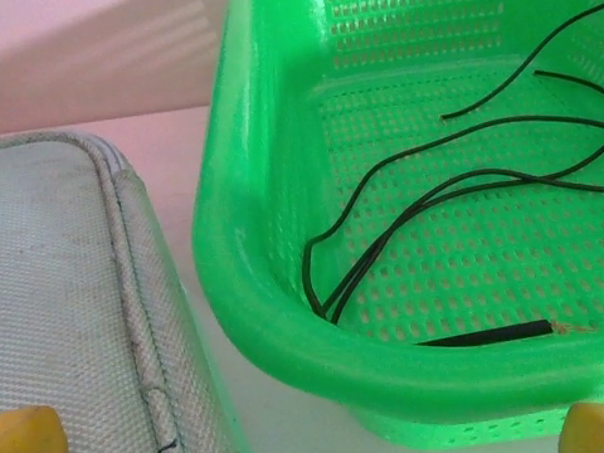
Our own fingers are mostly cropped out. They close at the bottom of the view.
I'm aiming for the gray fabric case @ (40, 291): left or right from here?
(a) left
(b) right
a
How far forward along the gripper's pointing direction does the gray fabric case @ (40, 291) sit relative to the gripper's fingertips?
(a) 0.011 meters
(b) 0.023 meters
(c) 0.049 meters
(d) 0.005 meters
c
